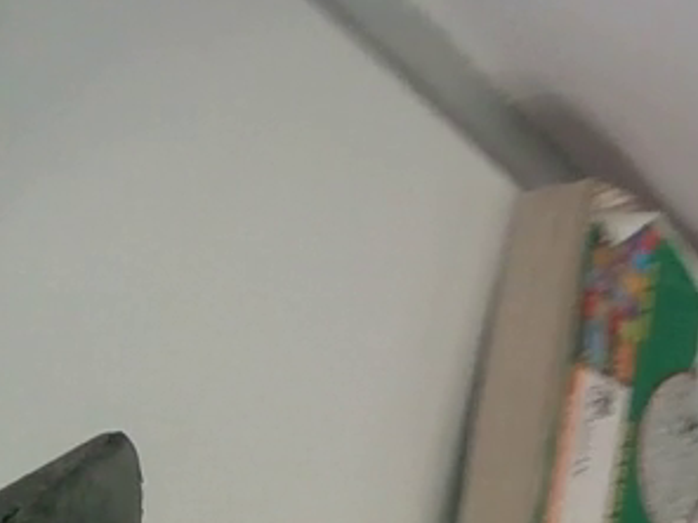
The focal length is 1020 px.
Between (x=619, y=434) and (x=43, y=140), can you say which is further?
(x=619, y=434)

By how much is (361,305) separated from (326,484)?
50mm

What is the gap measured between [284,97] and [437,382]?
94 millimetres

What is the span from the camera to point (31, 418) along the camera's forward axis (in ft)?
0.708

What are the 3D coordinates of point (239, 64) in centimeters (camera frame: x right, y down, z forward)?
(-2.6, -4.8, 25.6)

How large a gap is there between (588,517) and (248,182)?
13.7 centimetres

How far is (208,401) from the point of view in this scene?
0.245 metres

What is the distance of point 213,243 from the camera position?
0.248 metres

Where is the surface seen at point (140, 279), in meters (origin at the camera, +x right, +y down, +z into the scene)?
(-0.046, 0.004, 0.234)

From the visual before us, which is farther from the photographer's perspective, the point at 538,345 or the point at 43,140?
the point at 538,345

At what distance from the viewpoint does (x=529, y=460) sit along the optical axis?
0.928 feet

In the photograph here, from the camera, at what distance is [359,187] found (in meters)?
0.281

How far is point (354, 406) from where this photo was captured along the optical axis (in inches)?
10.88

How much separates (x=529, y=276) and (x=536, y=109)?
6.8cm

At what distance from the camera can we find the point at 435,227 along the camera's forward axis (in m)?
0.301

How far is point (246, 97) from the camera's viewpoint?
257mm

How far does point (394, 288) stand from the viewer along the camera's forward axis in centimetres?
28.9

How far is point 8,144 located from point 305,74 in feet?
0.274

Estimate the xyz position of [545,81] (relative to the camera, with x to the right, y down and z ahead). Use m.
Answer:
(0.065, -0.059, 0.331)

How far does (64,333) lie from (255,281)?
0.052 meters
